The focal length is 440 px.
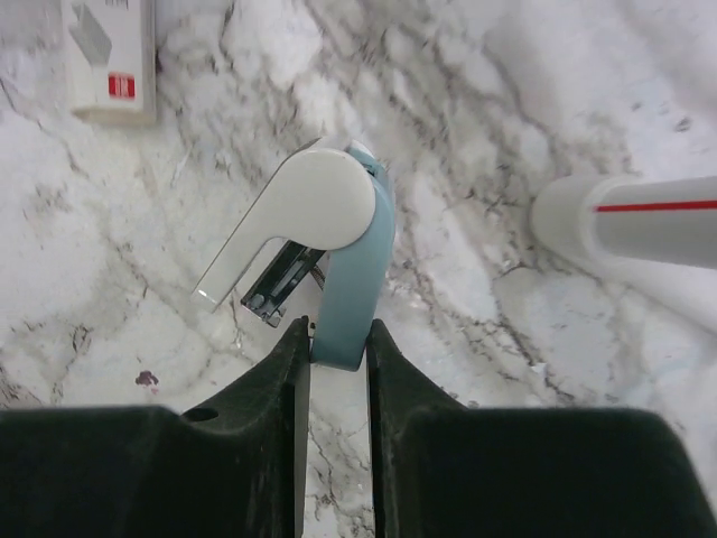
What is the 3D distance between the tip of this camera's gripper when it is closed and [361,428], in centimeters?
8.6

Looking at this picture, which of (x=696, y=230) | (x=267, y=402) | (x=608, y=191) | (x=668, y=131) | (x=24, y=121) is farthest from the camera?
(x=668, y=131)

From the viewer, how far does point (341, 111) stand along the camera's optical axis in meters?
0.19

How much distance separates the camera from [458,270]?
206mm

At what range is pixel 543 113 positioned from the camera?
0.20 metres

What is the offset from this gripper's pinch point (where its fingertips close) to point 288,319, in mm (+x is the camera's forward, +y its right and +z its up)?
(53, -28, -2)

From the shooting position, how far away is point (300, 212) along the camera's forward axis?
0.11 meters

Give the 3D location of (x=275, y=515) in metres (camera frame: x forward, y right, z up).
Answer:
(0.082, -0.016, -0.046)

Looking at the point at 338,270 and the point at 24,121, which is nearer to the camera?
the point at 338,270

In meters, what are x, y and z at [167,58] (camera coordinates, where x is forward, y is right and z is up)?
(0.181, -0.081, 0.089)

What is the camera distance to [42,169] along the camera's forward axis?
18.3 centimetres

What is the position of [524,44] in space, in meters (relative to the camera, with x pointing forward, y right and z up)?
(0.193, 0.072, 0.101)

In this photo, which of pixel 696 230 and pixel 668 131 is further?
pixel 668 131

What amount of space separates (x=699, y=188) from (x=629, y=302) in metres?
0.12

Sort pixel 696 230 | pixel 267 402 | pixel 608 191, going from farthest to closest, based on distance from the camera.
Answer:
pixel 608 191, pixel 696 230, pixel 267 402

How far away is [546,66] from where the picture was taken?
0.642 ft

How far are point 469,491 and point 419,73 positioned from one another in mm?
189

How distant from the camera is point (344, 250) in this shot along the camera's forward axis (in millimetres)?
114

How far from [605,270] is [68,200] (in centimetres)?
24.7

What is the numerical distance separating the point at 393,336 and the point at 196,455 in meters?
0.17

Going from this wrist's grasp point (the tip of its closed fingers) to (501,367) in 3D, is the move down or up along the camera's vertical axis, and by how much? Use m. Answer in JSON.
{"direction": "down", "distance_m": 0.027}

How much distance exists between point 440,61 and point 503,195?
66 millimetres

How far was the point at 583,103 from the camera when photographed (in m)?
0.20

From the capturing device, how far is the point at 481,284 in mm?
208

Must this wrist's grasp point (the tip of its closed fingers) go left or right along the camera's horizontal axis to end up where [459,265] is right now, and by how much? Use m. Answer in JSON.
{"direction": "right", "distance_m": 0.052}

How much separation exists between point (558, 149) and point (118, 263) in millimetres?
205

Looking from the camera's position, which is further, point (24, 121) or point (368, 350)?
point (24, 121)
